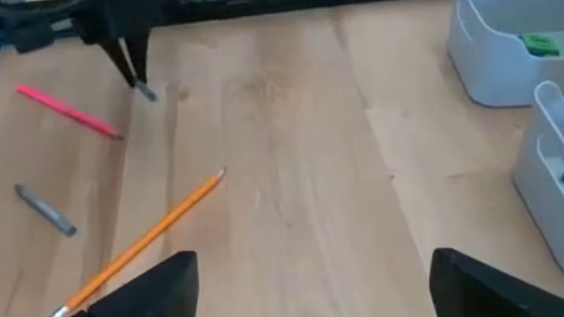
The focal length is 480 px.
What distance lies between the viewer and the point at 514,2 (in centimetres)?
51.6

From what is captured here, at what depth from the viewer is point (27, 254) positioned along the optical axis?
36.7 centimetres

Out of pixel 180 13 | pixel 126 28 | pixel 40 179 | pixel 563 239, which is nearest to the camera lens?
pixel 563 239

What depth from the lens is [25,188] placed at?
1.354ft

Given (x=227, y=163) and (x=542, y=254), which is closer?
(x=542, y=254)

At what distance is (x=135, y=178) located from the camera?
16.58 inches

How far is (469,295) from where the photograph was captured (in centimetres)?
8.8

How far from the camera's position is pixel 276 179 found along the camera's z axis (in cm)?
41.3

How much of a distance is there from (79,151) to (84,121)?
0.042 m

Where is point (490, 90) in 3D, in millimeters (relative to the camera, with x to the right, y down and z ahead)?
(196, -64, 457)

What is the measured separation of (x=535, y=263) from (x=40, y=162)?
0.431 m

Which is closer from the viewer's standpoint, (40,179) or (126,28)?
(126,28)

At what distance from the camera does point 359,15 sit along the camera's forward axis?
0.606 m

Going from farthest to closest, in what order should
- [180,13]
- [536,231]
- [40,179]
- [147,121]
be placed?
1. [180,13]
2. [147,121]
3. [40,179]
4. [536,231]

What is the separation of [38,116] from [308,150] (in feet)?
0.943

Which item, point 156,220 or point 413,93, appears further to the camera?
point 413,93

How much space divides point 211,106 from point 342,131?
0.137m

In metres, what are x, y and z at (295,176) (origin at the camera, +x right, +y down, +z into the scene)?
(0.011, 0.016, 0.415)

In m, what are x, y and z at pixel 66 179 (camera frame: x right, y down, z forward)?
(-0.196, 0.019, 0.423)

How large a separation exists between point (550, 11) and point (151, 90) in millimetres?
437

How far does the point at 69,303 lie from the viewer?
13.01 inches

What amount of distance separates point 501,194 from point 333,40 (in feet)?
0.892

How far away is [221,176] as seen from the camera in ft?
1.368
